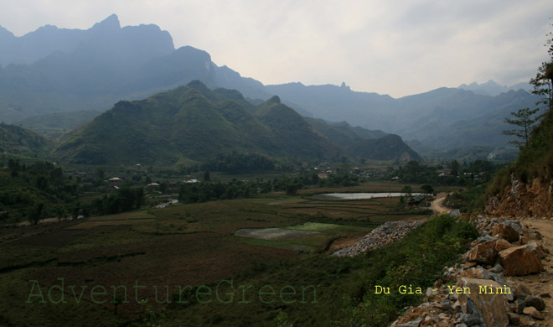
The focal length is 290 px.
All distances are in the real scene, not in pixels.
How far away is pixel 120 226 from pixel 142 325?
1132 inches

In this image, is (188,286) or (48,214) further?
(48,214)

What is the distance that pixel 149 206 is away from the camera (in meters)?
59.7

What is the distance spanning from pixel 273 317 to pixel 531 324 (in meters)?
11.9

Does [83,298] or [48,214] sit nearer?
[83,298]

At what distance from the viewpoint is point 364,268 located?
17.1 m

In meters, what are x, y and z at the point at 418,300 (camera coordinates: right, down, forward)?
(3.38, 3.26, 6.98)

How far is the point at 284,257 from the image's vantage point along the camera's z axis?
1016 inches

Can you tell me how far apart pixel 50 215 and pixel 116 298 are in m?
42.7

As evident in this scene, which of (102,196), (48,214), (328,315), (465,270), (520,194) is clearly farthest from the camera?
(102,196)

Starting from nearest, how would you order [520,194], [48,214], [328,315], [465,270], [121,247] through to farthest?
[465,270]
[328,315]
[520,194]
[121,247]
[48,214]

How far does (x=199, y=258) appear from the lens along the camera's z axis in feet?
84.2

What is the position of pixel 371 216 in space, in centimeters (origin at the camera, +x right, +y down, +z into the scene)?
(1396, 781, 4309)

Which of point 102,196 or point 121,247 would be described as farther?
point 102,196

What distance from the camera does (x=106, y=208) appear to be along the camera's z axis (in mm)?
52969

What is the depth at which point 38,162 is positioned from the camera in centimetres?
7006

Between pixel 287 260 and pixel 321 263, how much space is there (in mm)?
4174

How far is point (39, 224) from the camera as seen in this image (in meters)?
43.1

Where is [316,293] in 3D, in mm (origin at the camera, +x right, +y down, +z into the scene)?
(2203, 7167, 16250)

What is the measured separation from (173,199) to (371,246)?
57.1m

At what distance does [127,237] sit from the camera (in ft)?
110

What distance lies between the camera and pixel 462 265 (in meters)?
6.95

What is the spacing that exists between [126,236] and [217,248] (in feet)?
42.3
